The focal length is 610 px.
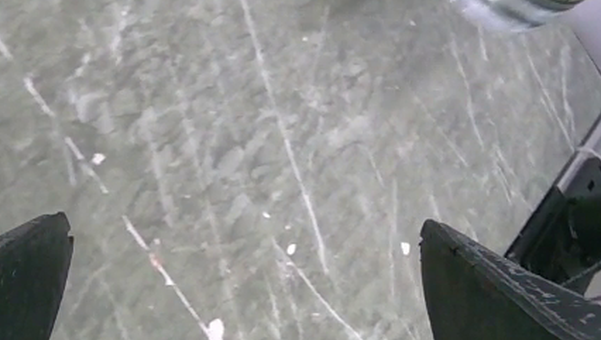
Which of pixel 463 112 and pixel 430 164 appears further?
pixel 463 112

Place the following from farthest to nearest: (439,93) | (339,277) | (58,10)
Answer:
(439,93) > (339,277) > (58,10)

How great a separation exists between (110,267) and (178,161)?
82 millimetres

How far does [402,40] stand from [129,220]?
31.4 cm

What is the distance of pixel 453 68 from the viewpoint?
585 millimetres

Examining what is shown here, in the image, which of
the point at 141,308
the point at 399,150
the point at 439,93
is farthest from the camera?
the point at 439,93

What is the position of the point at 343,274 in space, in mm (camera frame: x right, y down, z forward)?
(30, 74, 439)

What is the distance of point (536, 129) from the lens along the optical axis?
635mm

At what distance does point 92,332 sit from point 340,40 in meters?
0.30

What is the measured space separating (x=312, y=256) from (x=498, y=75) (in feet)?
1.04

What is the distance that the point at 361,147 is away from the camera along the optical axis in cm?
48.6

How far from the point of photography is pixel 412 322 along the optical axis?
0.46m

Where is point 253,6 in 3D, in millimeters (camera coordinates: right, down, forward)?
(-37, -126, 467)

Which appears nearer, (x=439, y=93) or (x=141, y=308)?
(x=141, y=308)

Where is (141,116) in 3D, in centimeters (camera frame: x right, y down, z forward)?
(-10.2, -3.4, 38.5)

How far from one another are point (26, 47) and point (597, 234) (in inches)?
19.92

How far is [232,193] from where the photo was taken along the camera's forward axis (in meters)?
0.41

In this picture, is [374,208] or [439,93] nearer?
[374,208]

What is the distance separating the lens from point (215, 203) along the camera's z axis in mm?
396

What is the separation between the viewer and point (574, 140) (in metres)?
0.67

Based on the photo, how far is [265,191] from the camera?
1.386ft

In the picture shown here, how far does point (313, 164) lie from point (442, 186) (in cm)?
13.3

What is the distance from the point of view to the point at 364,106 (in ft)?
1.65
